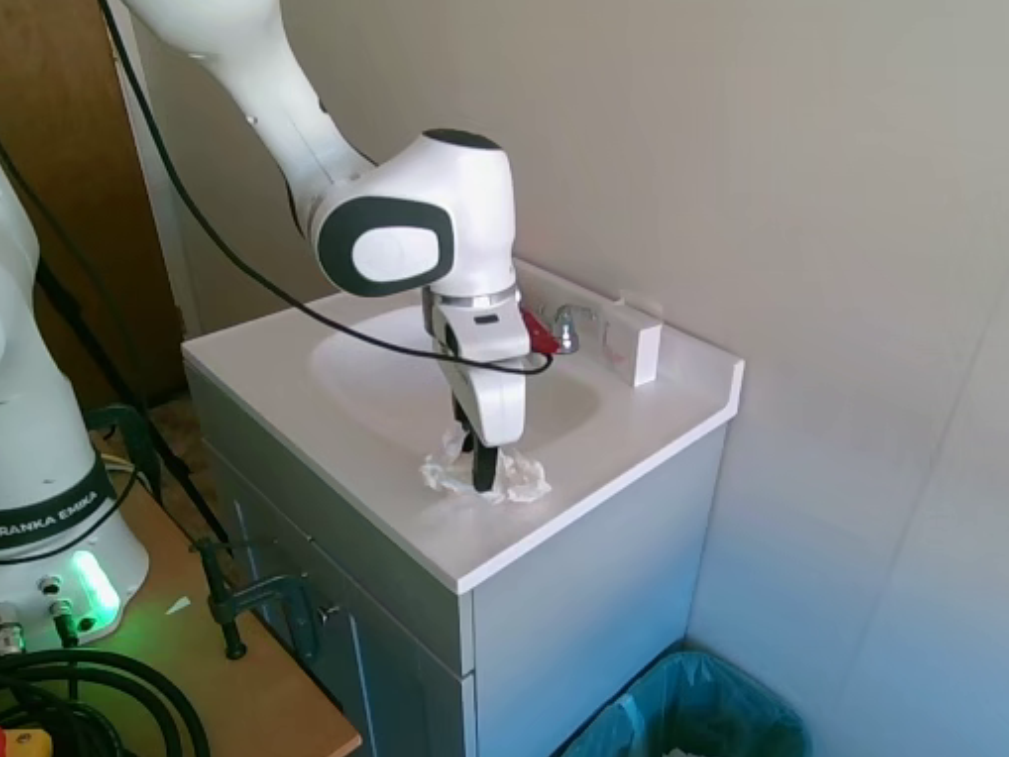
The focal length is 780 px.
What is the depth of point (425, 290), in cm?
70.4
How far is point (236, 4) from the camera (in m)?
0.52
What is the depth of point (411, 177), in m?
0.63
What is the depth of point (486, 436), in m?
0.69
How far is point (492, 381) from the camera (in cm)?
67.4
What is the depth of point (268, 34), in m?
0.58
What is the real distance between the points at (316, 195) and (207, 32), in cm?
15.3
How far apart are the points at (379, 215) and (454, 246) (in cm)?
7.1
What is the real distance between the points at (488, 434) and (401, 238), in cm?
18.4
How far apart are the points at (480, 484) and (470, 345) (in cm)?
18.4
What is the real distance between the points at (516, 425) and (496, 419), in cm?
2.0
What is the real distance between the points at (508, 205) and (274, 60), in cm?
21.7
